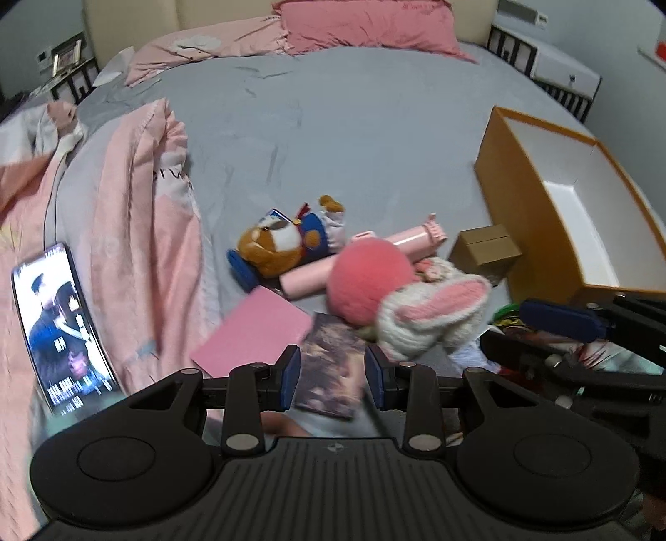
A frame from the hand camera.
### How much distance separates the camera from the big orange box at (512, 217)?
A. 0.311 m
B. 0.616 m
A

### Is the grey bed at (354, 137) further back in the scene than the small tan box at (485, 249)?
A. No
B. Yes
B

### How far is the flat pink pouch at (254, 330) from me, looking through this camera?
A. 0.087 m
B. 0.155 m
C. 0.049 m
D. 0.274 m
D

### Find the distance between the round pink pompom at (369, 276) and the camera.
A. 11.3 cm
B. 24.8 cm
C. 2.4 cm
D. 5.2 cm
B

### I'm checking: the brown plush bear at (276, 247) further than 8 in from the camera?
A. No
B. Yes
B

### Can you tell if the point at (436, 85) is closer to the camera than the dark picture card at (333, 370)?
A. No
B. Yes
A

